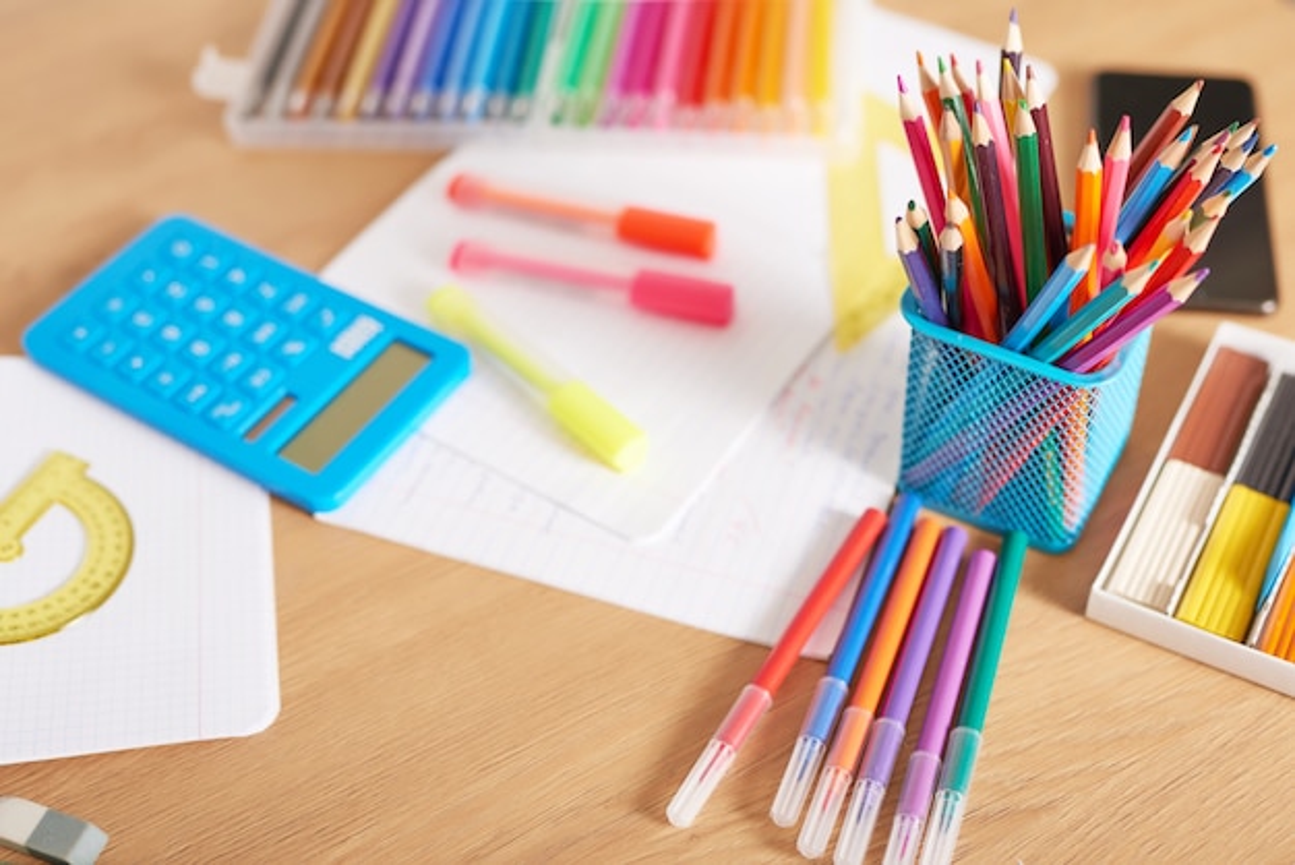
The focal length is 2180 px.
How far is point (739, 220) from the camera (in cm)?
86.3
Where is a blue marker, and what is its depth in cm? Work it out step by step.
Location: (845, 663)
Opposite edges: (778, 824), (911, 497)
Apparent size = √((911 - 778)² + (824 - 497)²) = 353 px
Real size ≈ 11.4 cm
Depth = focal length · real size / apparent size = 2180 · 11.4 / 353 = 70.4 cm
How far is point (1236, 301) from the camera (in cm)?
80.4
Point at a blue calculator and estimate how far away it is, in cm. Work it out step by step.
Location: (247, 361)
Opposite edges: (61, 303), (425, 419)
Apparent size = √((425 - 61)² + (419 - 303)²) = 382 px
Real size ≈ 14.1 cm
Depth = focal length · real size / apparent size = 2180 · 14.1 / 382 = 80.5 cm
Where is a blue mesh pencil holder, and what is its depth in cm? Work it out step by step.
Location: (1012, 431)
Opposite edges: (905, 400), (1116, 462)
Apparent size = √((1116 - 905)² + (462 - 400)²) = 220 px
Real size ≈ 7.3 cm
Depth = focal length · real size / apparent size = 2180 · 7.3 / 220 = 72.3 cm
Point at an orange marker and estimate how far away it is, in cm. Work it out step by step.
Location: (594, 216)
Opposite edges: (449, 187), (714, 243)
Apparent size = √((714 - 449)² + (243 - 187)²) = 271 px
Real size ≈ 10.6 cm
Depth = focal length · real size / apparent size = 2180 · 10.6 / 271 = 85.3 cm
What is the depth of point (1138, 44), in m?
0.924
